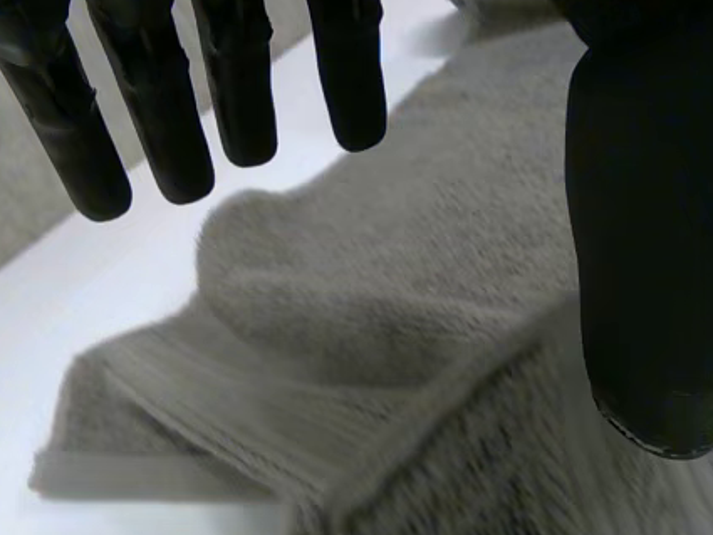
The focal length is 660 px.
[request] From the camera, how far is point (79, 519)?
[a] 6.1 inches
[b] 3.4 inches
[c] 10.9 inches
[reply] c
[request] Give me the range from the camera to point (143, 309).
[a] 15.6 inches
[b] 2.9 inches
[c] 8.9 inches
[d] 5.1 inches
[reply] a
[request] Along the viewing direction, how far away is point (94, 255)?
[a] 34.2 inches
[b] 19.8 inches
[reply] b
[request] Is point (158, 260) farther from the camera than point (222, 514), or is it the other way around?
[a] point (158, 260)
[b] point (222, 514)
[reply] a
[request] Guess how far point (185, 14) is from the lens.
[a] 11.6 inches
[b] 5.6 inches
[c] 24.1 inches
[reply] c
